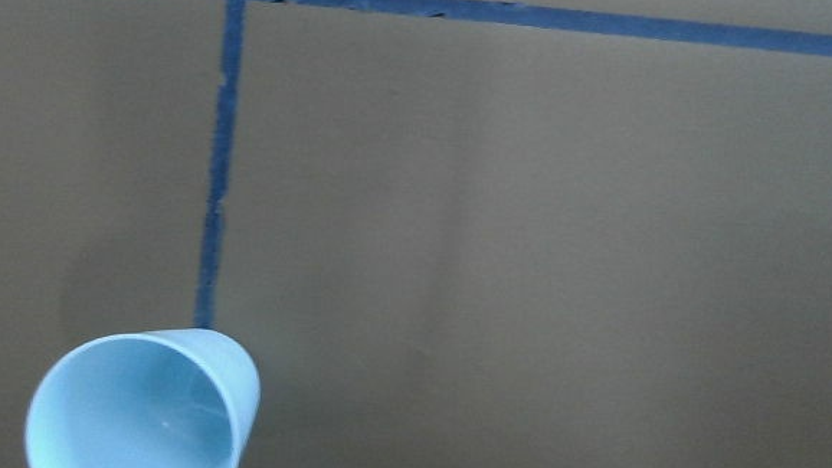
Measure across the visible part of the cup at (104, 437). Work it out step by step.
Physical size ~ 7.8 cm
Opposite edges: (25, 437), (246, 437)
Size in the image = 246 - 25 = 221 px
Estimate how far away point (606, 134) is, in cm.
31.3
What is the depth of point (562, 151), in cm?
31.4
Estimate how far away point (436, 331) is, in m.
0.317
